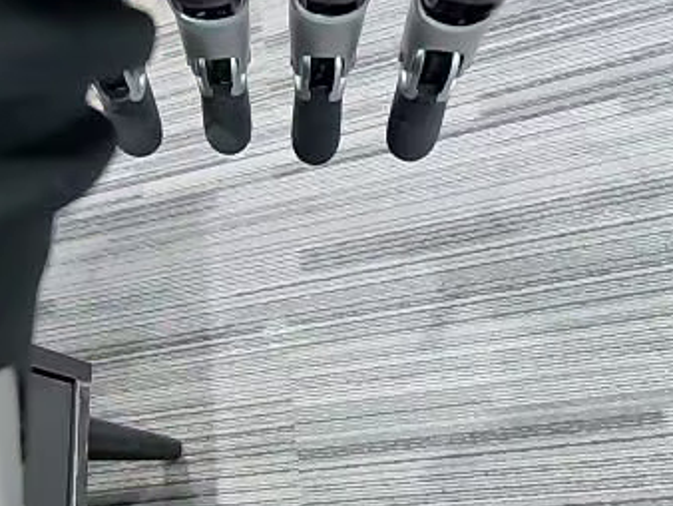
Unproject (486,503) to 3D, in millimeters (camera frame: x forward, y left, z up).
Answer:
(579, -136, -229)

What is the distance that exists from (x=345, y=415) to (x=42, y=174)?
0.590m

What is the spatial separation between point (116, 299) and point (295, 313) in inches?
8.94

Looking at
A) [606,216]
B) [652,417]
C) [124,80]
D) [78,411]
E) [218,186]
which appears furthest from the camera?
[218,186]

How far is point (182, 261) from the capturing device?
72.7 centimetres

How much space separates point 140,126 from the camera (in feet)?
0.518

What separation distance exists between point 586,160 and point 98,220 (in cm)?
56.8

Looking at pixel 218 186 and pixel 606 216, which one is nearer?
pixel 606 216

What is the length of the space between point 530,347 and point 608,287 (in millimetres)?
94

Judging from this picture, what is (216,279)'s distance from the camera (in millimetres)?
708

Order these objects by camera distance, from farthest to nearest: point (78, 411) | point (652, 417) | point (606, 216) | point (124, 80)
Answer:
point (606, 216)
point (652, 417)
point (78, 411)
point (124, 80)

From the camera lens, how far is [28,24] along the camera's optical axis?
0.054m

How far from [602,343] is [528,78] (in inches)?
12.17

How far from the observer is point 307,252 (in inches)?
27.53

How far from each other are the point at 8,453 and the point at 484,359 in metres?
0.590

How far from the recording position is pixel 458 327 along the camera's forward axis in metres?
0.647

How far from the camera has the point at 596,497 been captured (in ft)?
1.863

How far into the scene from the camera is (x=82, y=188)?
0.070 m

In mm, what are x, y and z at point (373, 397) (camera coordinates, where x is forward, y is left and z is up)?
(632, -37, -147)

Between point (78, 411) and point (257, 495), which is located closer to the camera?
point (78, 411)

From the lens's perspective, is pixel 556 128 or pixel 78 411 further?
pixel 556 128

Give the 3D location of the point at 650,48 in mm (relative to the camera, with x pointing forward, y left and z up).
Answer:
(732, -331, 215)

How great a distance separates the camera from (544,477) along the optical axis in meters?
0.580
